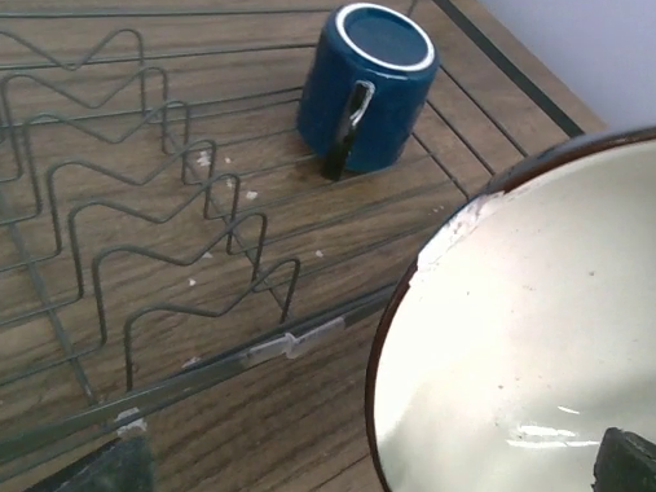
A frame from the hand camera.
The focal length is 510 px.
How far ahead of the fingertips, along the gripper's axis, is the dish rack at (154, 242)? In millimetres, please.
approximately 225 millimeters
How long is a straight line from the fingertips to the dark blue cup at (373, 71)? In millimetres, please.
approximately 283 millimeters
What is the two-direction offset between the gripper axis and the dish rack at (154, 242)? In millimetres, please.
136 millimeters to the left, 40 millimeters down
